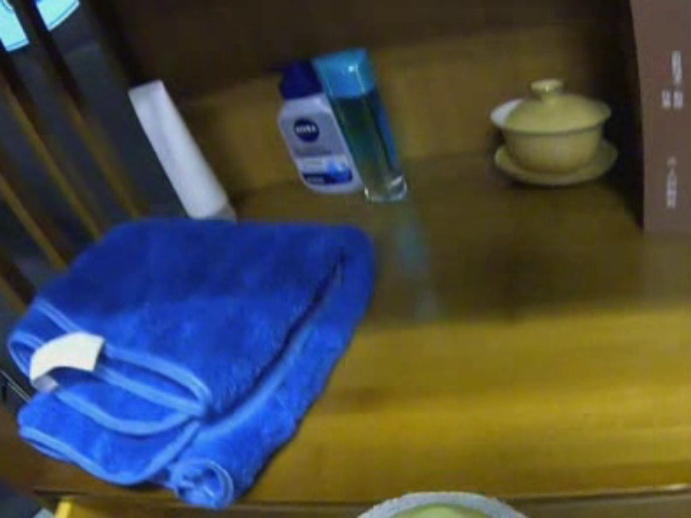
Question: please estimate depth for the folded blue towel at <187, 347>
Give it in centimetres. A rough figure will do. Write numbers in words.
Answer: Twenty-six centimetres.

Question: Find out if point <280, 422> is farther than 10 centimetres from the camera
Answer yes or no.
Answer: Yes.

Question: Guess how far point <159, 477> is from the lens. Give it in centimetres. A rough figure will do. Write numbers in words.
Answer: Twenty-five centimetres.

Question: Measure the straight-line distance from point <159, 477> to point <280, 422>. Give it in centimetres. A rough figure will do. Write numbers in words.
Answer: Seven centimetres.

Question: depth from camera for the saucer at <576, 177>
Give it in centimetres. A rough figure will do. Write numbers in words.
Answer: Thirty-seven centimetres.

Question: Who's closer to the camera, the white cylinder at <182, 147> or point <564, 211>?
Answer: Point <564, 211>.

Question: What is the true 3D distance from the white cylinder at <182, 147> to the countertop at <622, 365> in centimetres? A rough figure will do. Write numbers in words.
Answer: Thirty-six centimetres.

